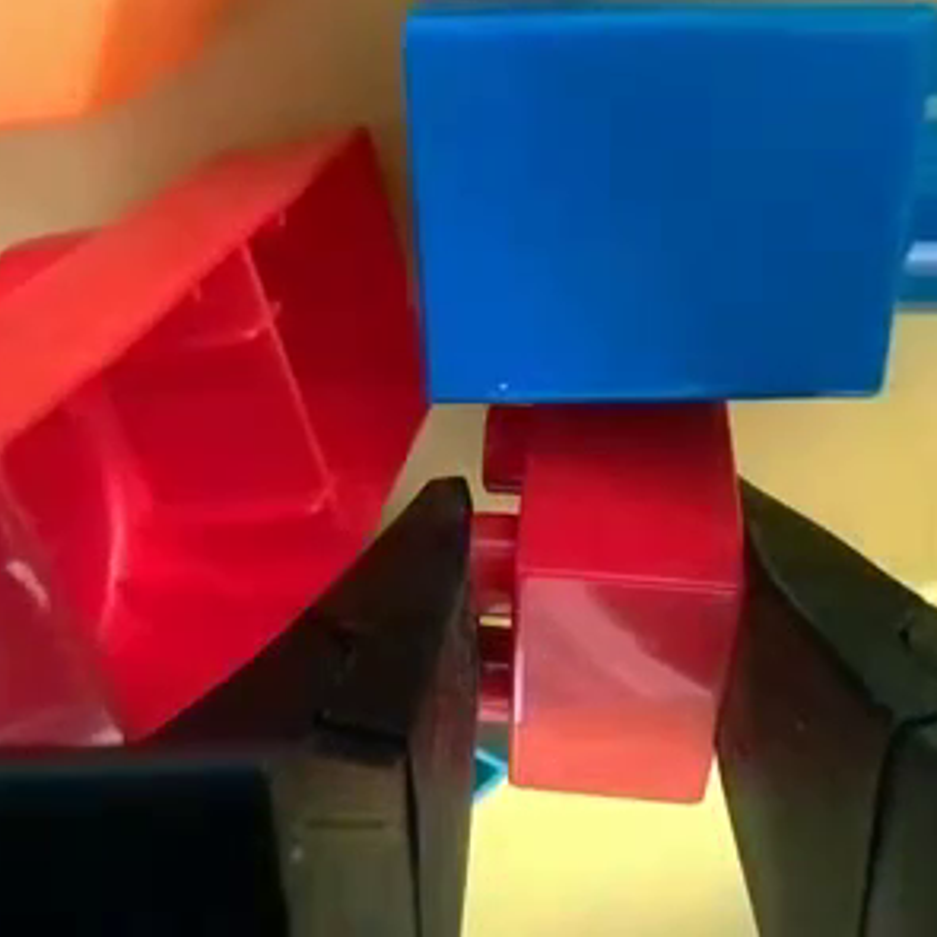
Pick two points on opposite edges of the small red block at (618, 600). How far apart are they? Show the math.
True size ≈ 1.8 cm
Opposite edges: (517, 597), (739, 605)
Size in pixels = √((739 − 517)² + (605 − 597)²) = 222 px
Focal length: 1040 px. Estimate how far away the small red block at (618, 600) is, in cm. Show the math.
Depth = focal length × true size ÷ size in pixels = 1040 × 1.8 ÷ 222 = 8.4 cm
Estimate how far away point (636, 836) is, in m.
0.157
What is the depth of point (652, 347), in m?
0.081
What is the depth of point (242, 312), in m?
0.086
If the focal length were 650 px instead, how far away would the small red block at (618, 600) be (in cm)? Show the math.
Depth = focal length × true size ÷ size in pixels = 650 × 1.8 ÷ 222 = 5.3 cm
